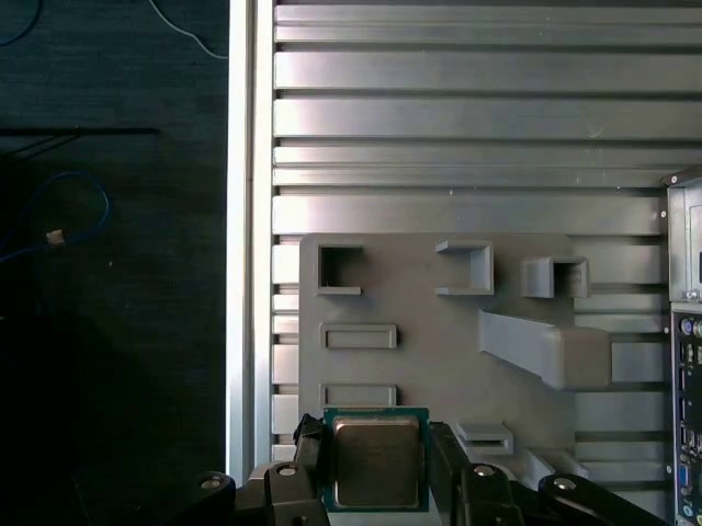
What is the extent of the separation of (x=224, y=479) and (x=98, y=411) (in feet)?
4.306

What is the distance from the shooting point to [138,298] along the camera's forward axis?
1.196 meters

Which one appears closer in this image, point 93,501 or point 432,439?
point 432,439

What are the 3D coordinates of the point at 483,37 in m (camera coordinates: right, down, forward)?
(0.109, -0.191, 0.356)

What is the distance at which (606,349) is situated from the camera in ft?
0.666

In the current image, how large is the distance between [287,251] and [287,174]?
6.2 centimetres

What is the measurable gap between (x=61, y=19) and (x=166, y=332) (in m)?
0.949

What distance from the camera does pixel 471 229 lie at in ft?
1.151

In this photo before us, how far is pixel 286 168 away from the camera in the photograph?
1.159ft

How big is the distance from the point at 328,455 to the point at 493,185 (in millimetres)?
276

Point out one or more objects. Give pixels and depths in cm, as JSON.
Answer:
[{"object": "cpu", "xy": [378, 466], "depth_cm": 14.2}, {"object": "grey fixture tray", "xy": [439, 378], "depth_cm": 34.1}]

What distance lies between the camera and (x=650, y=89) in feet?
1.168

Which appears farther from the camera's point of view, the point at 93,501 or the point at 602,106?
the point at 93,501

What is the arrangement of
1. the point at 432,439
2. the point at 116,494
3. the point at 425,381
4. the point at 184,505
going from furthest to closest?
the point at 116,494
the point at 425,381
the point at 432,439
the point at 184,505

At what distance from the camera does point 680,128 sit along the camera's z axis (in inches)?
13.98

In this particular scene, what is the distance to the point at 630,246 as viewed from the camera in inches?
13.84

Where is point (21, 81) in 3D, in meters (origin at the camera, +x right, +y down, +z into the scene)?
(-0.940, -0.532, 1.221)

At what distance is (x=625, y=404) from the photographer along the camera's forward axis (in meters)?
0.347
